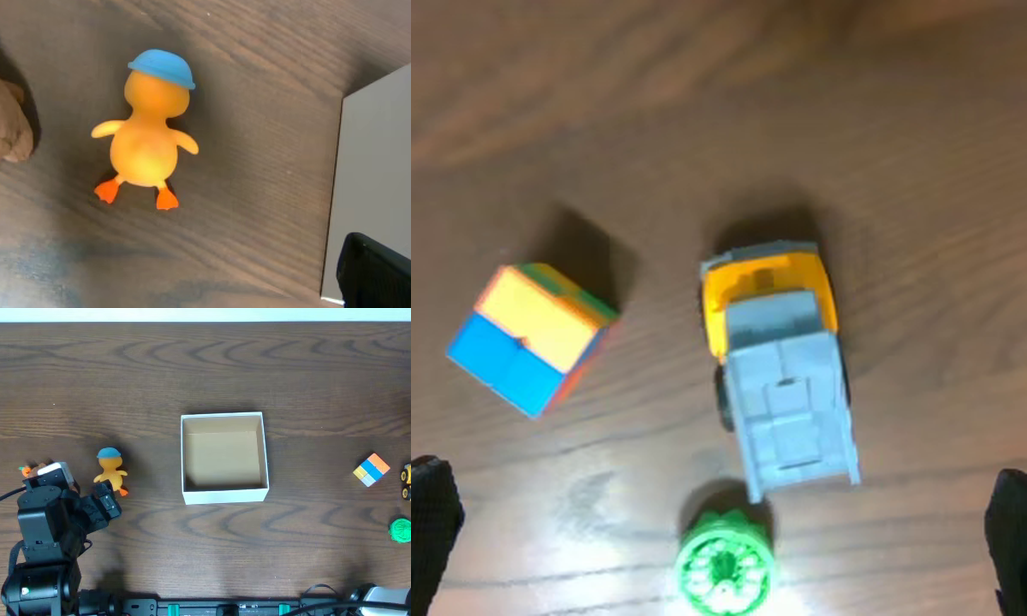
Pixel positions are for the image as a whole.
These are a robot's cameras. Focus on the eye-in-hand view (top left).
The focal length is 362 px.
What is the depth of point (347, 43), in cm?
37.9
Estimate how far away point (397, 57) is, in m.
0.39
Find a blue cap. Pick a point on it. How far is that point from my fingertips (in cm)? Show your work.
Where the fingertips would meet: pixel (157, 252), depth ≈ 9.5 cm
Blue cap: pixel (162, 66), depth ≈ 26.4 cm
Ahead = object depth - fingertip depth = 26.4 - 9.5 = 16.9 cm
Right of the fingertips ≈ 0.2 cm
Down from the fingertips ≈ -7.6 cm
Distance = √(ahead² + right² + down²) = √(16.9² + 0.2² + (-7.6)²) = 18.5 cm
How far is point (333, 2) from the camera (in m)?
0.39
